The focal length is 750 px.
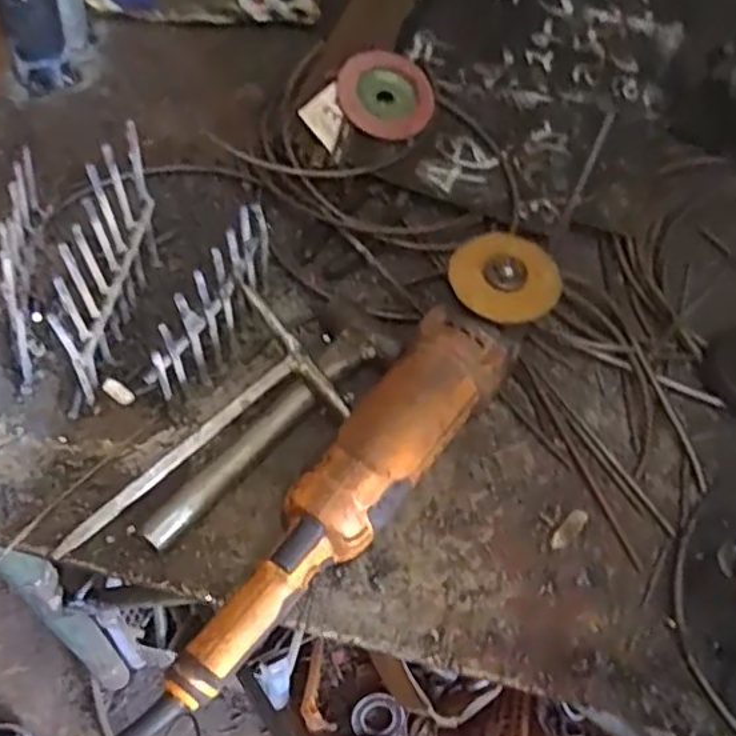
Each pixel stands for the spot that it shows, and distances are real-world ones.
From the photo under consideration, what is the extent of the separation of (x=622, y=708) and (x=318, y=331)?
35.1 centimetres

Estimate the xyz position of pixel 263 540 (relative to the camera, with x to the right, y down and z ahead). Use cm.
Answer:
(-7.1, 11.9, 49.1)

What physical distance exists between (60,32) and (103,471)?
1.420 ft

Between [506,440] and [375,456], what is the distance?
0.142 meters

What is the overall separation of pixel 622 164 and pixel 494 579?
413mm

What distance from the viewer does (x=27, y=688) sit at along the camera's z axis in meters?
1.215

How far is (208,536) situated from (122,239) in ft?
0.725

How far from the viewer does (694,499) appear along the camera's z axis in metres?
0.546

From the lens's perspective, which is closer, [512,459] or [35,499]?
[35,499]

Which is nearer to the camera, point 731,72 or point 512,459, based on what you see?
point 512,459

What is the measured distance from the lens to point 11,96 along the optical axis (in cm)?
72.6

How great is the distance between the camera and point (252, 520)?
1.639 feet

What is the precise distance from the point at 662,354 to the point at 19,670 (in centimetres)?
118.5

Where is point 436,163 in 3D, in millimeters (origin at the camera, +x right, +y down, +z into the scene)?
(58, -169, 692)

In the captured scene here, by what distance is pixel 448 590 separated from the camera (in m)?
0.488

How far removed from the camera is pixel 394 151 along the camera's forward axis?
692 millimetres

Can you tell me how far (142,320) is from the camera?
1.949 ft

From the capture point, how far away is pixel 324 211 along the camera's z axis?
0.650 m

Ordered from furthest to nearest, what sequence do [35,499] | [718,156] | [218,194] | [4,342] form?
1. [718,156]
2. [218,194]
3. [4,342]
4. [35,499]

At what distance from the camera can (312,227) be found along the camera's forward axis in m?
0.663

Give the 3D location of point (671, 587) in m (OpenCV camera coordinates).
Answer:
(0.210, 0.154, 0.507)

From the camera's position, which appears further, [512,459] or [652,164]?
[652,164]

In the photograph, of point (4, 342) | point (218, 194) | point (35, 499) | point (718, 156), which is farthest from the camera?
point (718, 156)
